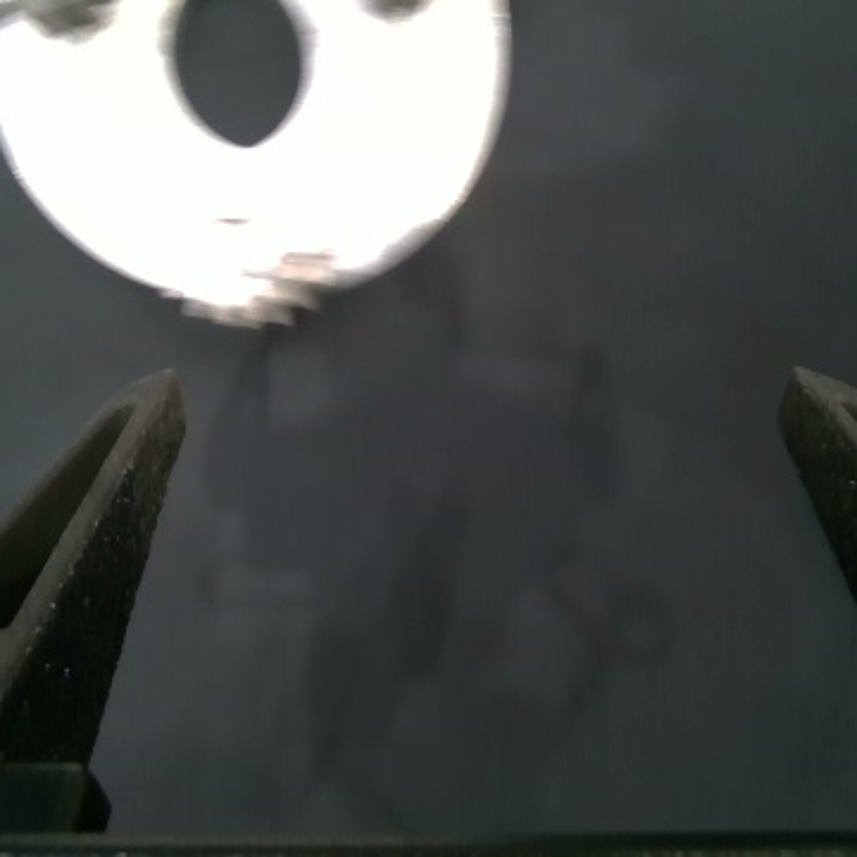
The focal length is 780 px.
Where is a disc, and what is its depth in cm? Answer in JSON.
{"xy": [91, 165], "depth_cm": 22.2}
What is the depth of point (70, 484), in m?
0.096
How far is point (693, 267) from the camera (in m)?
0.234
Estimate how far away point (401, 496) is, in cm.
25.0
